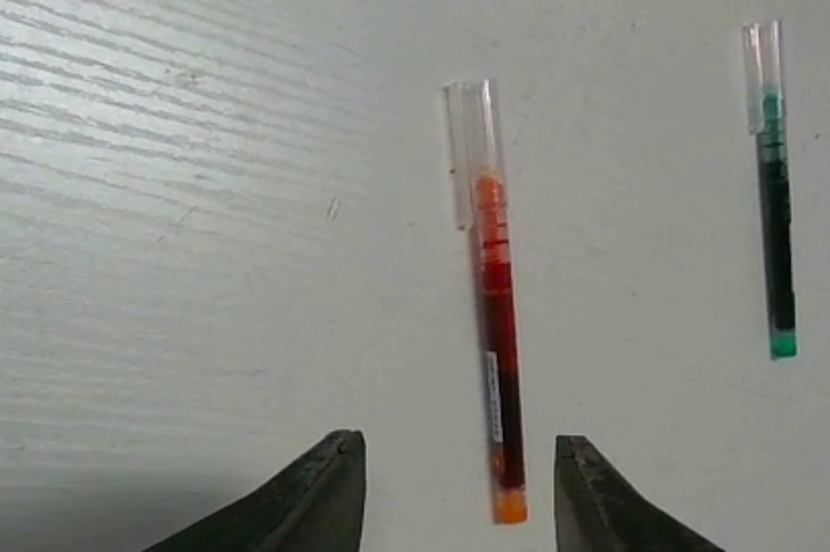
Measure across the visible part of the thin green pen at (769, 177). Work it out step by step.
Physical size ~ 14.0 cm
Edge pixels: (760, 26), (780, 358)
Apparent size = sqrt((780 - 760)**2 + (358 - 26)**2) = 333 px
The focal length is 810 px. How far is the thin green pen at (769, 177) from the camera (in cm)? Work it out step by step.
Depth = focal length * physical size / apparent size = 810 * 14.0 / 333 = 34.1 cm
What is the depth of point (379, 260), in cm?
23.4
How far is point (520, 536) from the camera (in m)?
0.276
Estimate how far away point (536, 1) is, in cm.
26.1
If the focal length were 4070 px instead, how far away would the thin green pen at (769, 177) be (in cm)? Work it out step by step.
Depth = focal length * physical size / apparent size = 4070 * 14.0 / 333 = 171.1 cm
